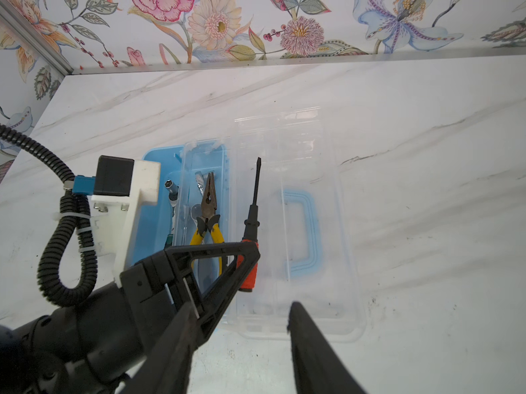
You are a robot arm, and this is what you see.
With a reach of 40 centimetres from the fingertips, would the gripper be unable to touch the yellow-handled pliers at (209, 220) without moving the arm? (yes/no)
no
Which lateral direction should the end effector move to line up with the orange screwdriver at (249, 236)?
right
